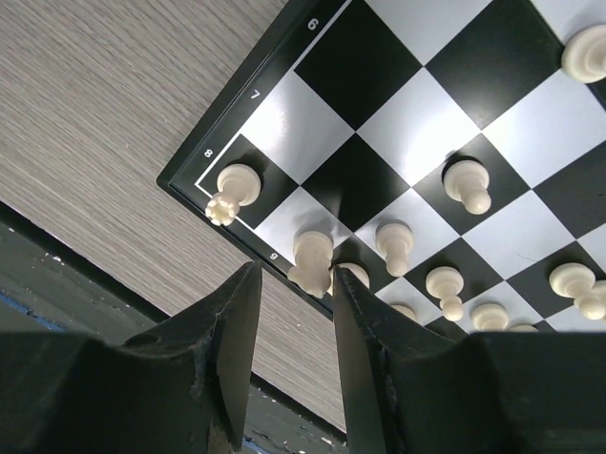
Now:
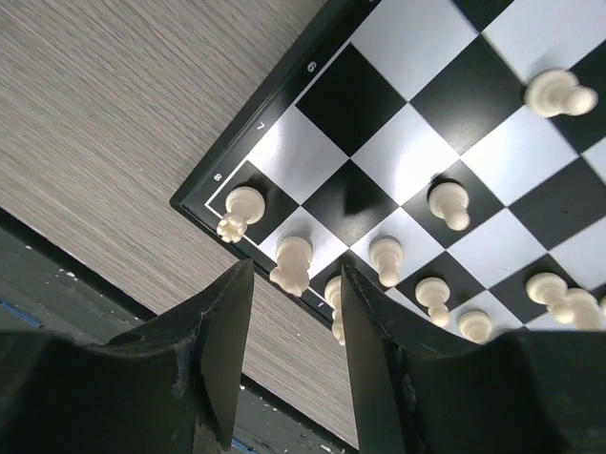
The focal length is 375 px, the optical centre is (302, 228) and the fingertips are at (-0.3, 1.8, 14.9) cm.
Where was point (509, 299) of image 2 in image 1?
[529, 291]
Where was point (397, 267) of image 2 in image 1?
[406, 255]
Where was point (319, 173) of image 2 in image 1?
[320, 148]
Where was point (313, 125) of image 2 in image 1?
[314, 93]
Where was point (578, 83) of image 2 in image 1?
out of view
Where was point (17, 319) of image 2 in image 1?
[4, 304]
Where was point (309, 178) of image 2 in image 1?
[310, 155]
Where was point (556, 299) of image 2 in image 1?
[584, 293]
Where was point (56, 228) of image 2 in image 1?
[39, 209]
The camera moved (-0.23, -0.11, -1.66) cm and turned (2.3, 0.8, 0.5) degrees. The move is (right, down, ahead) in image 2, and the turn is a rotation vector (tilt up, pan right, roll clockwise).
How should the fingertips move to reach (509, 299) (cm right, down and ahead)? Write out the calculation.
Match in image 1: (529, 291)
Lens distortion: small, but the point shifts too little to triangulate reliably
Estimated depth ≈ 18.2 cm
Right of the camera ≈ 10.2 cm
Down from the camera ≈ 3.5 cm
From the fingertips = (right, down, depth) − fingertips = (10.2, 3.5, 18.2) − (-0.3, 1.8, 14.9) = (10.5, 1.7, 3.3) cm
Would closing now pinch that exact spot? no
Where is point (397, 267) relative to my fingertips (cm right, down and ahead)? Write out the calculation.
Match in image 1: (406, 255)
Lens distortion: small
Without the rotation = (406, 255) rotated by (-2.3, -0.8, -0.5) degrees = (401, 269)
Disparity in x = 401 − 397 = 4 px, too small to triangulate
Estimated depth ≈ 16.6 cm
Right of the camera = (x − centre x) × depth / focal length = (397 − 302) × 16.6 / 375 = 4.2 cm
Down from the camera = (y − centre y) × depth / focal length = (267 − 228) × 16.6 / 375 = 1.7 cm
From the fingertips = (right, down, depth) − fingertips = (4.2, 1.7, 16.6) − (-0.3, 1.8, 14.9) = (4.5, -0.1, 1.7) cm
Would closing now pinch that exact spot? maybe
